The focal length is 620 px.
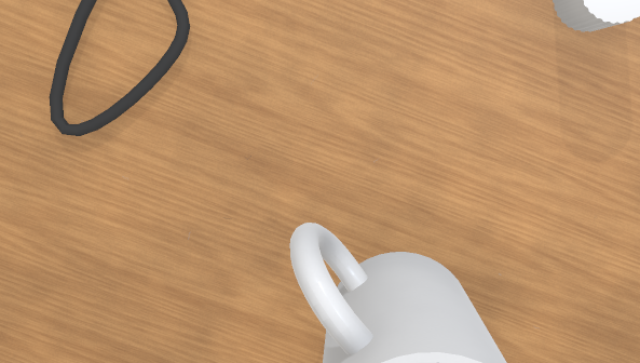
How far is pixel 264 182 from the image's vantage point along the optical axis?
27.8 cm

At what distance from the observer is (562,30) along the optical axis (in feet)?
0.863

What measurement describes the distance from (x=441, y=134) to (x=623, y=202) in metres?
0.086

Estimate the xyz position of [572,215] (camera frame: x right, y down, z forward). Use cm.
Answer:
(11.2, 1.5, 27.3)

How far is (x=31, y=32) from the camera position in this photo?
274mm

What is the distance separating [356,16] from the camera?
0.267m

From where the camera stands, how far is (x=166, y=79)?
274mm

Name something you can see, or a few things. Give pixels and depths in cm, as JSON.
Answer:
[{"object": "mug", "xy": [408, 332], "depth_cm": 18.4}]

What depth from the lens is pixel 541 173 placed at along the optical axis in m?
0.272

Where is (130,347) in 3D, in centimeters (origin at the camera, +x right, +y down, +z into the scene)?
(-8.8, 7.7, 29.2)

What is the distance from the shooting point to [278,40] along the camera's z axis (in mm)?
270

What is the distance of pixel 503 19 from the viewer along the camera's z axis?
0.264 m
